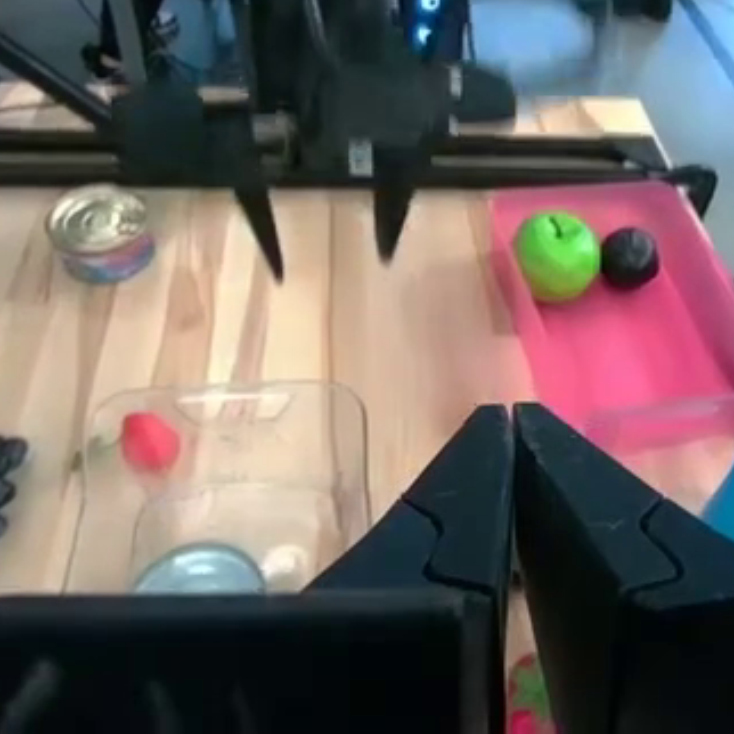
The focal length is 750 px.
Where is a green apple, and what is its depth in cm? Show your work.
Pixel: (557, 245)
Opposite edges: (545, 214), (573, 298)
Span in pixels = √((573 - 545)² + (298 - 214)²) = 89 px
Real span ≈ 7.8 cm
Distance from the camera = focal length × real span / span in pixels = 750 × 7.8 / 89 = 65.7 cm
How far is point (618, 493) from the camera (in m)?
0.076
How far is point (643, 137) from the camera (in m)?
0.867
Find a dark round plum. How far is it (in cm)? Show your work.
Pixel: (628, 247)
Opposite edges: (631, 229), (631, 288)
Span in pixels = 288 - 229 = 59 px
Real span ≈ 5.5 cm
Distance from the camera = focal length × real span / span in pixels = 750 × 5.5 / 59 = 69.9 cm
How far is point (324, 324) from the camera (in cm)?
65.0
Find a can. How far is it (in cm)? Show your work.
Pixel: (101, 235)
Opposite edges: (90, 188), (110, 282)
Span in pixels = √((110 - 90)² + (282 - 188)²) = 96 px
Real span ≈ 8.7 cm
Distance from the camera = focal length × real span / span in pixels = 750 × 8.7 / 96 = 68.0 cm
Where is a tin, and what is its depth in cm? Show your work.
Pixel: (208, 566)
Opposite edges: (147, 568), (258, 568)
Span in pixels = 258 - 147 = 111 px
Real span ≈ 6.7 cm
Distance from the camera = focal length × real span / span in pixels = 750 × 6.7 / 111 = 45.3 cm
